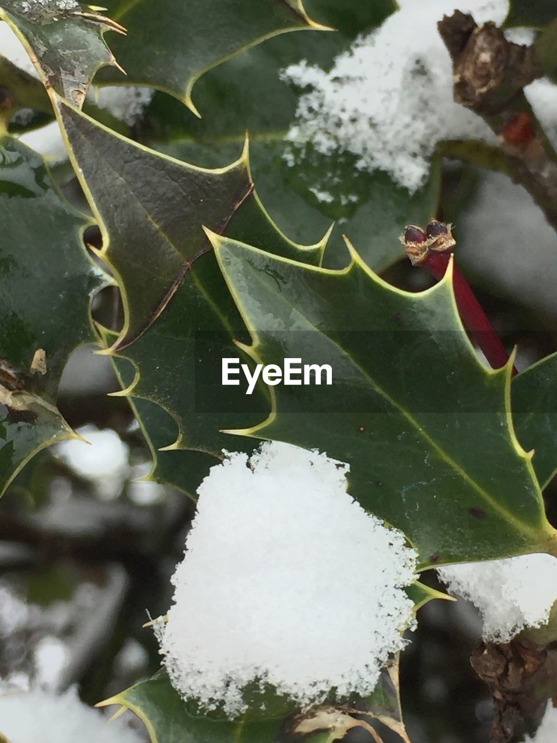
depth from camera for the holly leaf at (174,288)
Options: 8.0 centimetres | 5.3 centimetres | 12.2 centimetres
12.2 centimetres

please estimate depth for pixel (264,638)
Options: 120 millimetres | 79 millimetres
120 millimetres

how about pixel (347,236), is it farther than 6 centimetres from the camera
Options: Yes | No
Yes

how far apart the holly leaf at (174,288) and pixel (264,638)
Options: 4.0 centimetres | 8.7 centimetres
4.0 centimetres

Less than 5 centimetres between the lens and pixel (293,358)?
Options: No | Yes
No

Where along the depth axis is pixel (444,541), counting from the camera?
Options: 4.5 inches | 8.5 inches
4.5 inches

